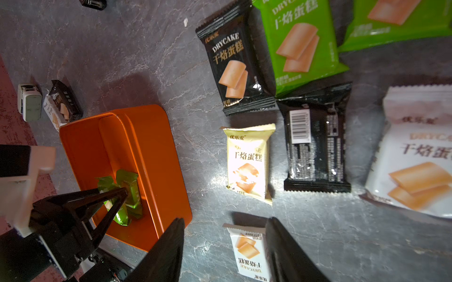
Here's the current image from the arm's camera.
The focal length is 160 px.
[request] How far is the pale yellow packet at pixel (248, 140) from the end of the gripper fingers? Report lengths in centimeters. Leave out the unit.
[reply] 8.3
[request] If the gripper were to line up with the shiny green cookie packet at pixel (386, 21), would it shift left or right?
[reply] right
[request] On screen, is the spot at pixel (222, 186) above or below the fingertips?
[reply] above
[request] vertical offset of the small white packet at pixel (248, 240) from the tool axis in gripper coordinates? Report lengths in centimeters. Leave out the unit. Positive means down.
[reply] +10.1
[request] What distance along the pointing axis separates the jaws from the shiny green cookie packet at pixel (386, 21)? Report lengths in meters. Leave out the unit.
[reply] 0.053
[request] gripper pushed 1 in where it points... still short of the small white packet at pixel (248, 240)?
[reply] yes
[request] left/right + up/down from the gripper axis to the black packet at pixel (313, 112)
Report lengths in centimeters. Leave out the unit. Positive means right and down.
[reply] (+7.1, -4.8)
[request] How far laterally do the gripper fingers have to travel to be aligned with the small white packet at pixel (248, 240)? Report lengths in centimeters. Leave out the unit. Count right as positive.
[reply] +3.0
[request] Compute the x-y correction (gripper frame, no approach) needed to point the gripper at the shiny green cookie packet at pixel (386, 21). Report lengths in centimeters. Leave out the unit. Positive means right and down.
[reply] (+9.7, -10.4)
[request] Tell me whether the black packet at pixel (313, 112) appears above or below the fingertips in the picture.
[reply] above
